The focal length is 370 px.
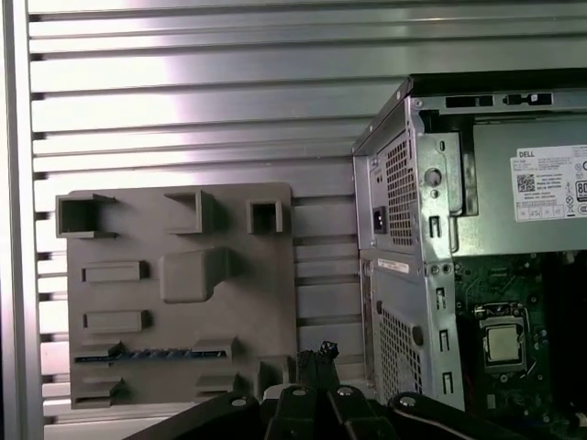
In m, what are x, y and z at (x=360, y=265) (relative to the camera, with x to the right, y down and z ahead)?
(0.065, 0.039, 0.347)

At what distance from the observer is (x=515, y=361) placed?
1.125 feet

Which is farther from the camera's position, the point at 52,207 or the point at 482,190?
the point at 52,207

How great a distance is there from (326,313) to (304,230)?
0.084m

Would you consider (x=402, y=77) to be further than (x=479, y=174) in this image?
Yes

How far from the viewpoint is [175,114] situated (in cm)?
36.1

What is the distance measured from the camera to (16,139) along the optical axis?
0.355 metres

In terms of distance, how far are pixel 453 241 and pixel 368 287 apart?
128 millimetres

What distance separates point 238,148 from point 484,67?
268 millimetres

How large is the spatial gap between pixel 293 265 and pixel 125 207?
0.171 meters

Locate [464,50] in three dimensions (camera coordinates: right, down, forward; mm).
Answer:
(178, -180, 372)

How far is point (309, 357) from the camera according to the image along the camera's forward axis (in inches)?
6.30

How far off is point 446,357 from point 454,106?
135 millimetres

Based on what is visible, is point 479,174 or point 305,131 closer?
point 479,174

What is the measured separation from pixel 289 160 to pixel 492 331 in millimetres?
255

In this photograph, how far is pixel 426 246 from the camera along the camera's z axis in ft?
0.630

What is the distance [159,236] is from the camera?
349mm

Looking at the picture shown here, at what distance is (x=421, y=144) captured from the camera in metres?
0.194

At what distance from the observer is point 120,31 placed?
0.363m

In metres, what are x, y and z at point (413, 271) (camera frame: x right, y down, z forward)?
(0.069, 0.027, 0.208)

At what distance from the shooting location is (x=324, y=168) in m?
0.363
